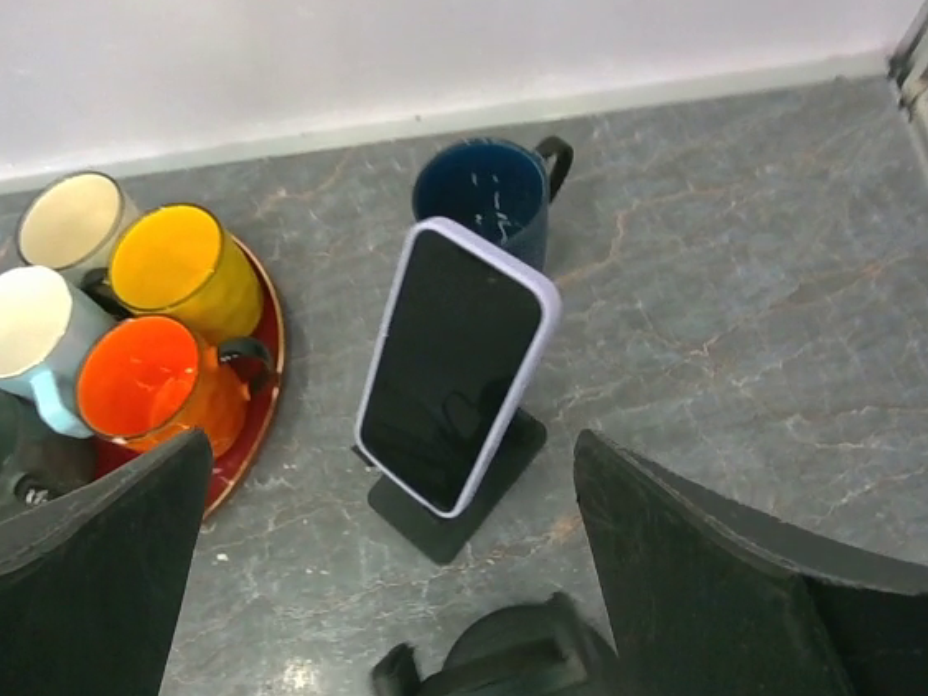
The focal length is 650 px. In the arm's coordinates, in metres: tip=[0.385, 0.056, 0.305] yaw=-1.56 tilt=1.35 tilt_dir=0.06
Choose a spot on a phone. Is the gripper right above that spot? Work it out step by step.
Phone: at (457, 363)
Spot straight below the gripper: (488, 597)
Error right in the picture ≈ 0.004 m
Error up in the picture ≈ 0.083 m
Picture right, in the arm's axes = (cos(yaw), sin(yaw)) = (cos(-1.56), sin(-1.56)) = (0.011, -1.000)
Picture up, in the arm's axes = (-sin(yaw), cos(yaw)) = (1.000, 0.011)
Move = error right × picture right + error up × picture up = 0.004 × (0.011, -1.000) + 0.083 × (1.000, 0.011) = (0.083, -0.003) m
Goal = tip + move = (0.385, 0.056) + (0.083, -0.003) = (0.468, 0.053) m
Distance to move = √(0.083² + (-0.003)²) = 0.083 m
Lined up (within 0.02 m)? 0.083 ≥ 0.02, so no
